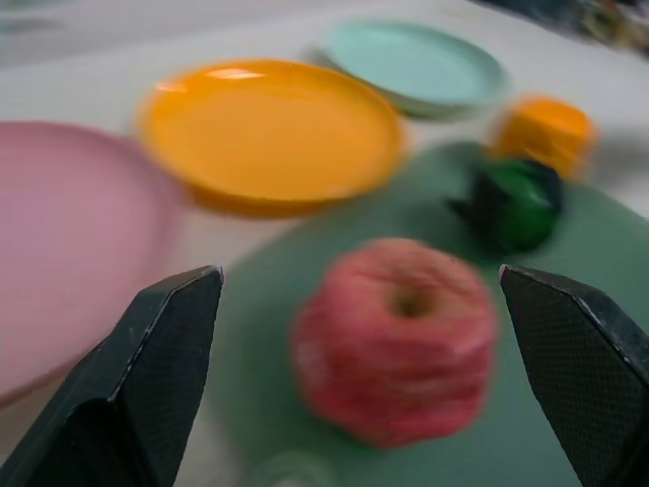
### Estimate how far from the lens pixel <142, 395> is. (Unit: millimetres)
61

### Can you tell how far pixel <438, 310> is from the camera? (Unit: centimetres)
13.8

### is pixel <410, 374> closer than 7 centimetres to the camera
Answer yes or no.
no

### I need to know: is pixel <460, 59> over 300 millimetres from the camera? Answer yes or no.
yes

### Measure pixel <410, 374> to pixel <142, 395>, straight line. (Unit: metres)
0.092

